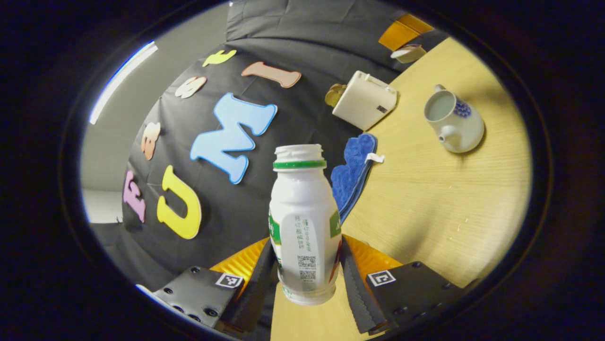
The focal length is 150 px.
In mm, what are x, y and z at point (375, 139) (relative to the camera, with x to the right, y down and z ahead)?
(219, -115, 411)

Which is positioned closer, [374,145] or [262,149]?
[374,145]

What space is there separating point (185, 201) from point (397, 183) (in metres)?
0.794

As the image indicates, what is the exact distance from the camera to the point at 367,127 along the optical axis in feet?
1.614

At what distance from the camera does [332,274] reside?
0.099 metres

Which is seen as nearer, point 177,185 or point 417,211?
point 417,211

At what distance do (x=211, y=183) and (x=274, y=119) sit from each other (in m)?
0.397

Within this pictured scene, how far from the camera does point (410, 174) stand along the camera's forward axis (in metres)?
0.222

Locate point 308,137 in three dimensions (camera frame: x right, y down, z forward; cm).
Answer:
(2.1, -15.2, 55.8)

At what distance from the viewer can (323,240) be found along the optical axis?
8.8 cm

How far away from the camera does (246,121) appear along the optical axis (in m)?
0.552

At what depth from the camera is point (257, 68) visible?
22.12 inches

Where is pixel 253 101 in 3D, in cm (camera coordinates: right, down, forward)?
(-21.6, -35.0, 55.7)

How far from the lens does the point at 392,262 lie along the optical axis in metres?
0.073

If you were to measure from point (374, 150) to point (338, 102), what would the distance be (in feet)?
0.721

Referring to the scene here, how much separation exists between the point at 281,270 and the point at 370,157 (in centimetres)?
34.0

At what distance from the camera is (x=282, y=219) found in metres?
0.090

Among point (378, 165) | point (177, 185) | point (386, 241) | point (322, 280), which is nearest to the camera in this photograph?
point (322, 280)

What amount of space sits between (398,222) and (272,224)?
20.6 centimetres

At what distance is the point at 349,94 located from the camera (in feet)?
1.241

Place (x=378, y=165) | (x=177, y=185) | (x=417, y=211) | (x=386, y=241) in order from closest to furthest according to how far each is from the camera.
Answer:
(x=417, y=211), (x=386, y=241), (x=378, y=165), (x=177, y=185)

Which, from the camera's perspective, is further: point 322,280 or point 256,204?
point 256,204

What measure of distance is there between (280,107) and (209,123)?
1.085 ft
